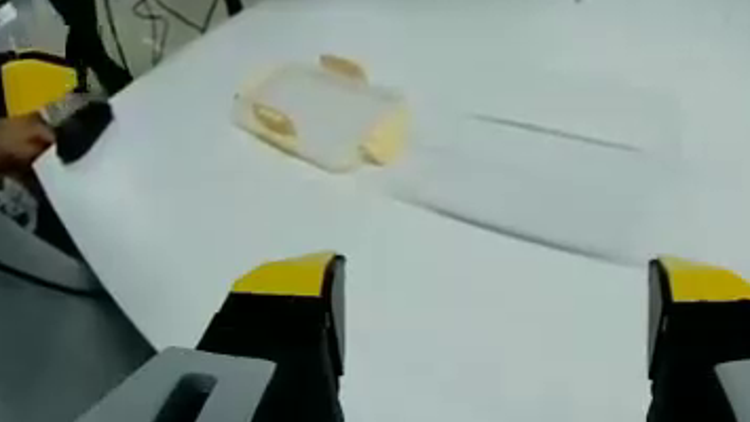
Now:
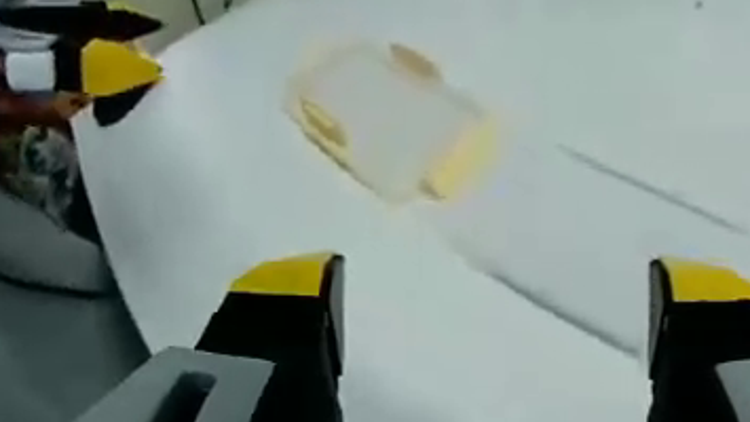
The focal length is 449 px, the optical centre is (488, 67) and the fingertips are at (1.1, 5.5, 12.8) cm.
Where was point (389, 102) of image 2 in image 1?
[327, 100]
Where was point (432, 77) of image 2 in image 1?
[358, 77]
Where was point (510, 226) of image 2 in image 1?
[443, 175]
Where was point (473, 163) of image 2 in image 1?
[407, 136]
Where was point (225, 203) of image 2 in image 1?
[194, 203]
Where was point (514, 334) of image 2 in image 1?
[464, 252]
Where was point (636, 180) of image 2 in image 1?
[549, 131]
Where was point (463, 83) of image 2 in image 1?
[390, 83]
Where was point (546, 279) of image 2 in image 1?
[490, 213]
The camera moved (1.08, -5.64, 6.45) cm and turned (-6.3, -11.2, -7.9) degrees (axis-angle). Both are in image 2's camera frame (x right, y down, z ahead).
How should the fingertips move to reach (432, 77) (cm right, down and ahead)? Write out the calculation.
Match in image 1: (358, 77)
Lens distortion: small
Without the rotation = (358, 77) rotated by (6.3, 11.2, 7.9) degrees = (452, 17)
Parallax in y = 17 - 77 = -60 px
Pixels from centre = 17 - 67 = -50 px
Depth = (focal length * move down - pixels from centre * move ahead) / parallax = (449 * (-5.64) - (-50) * 6.45) / (-60) = (-2532.36 - (-322.5)) / (-60) = -2209.86 / (-60) = 36.8 cm
Right of the camera = (x - centre x) * depth / focal length = (432 - 488) * 36.8 / 449 = -4.6 cm
Down from the camera = (y - centre y) * depth / focal length = (77 - 67) * 36.8 / 449 = 0.8 cm
Offset = (right, down, depth) - fingertips = (-4.6, 0.8, 36.8) - (1.1, 5.5, 12.8) = (-5.7, -4.7, 24.0) cm
Between the fingers? no
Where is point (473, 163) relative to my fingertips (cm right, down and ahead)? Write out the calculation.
Match in image 1: (407, 136)
Lens distortion: small
Without the rotation = (407, 136) rotated by (6.3, 11.2, 7.9) degrees = (491, 80)
Parallax in y = 80 - 163 = -83 px
Pixels from centre = 80 - 67 = 13 px
Depth = (focal length * move down - pixels from centre * move ahead) / parallax = (449 * (-5.64) - 13 * 6.45) / (-83) = (-2532.36 - 83.85) / (-83) = -2616.21 / (-83) = 31.5 cm
Right of the camera = (x - centre x) * depth / focal length = (473 - 488) * 31.5 / 449 = -1.1 cm
Down from the camera = (y - centre y) * depth / focal length = (163 - 67) * 31.5 / 449 = 6.7 cm
Offset = (right, down, depth) - fingertips = (-1.1, 6.7, 31.5) - (1.1, 5.5, 12.8) = (-2.2, 1.2, 18.7) cm
Between the fingers? no
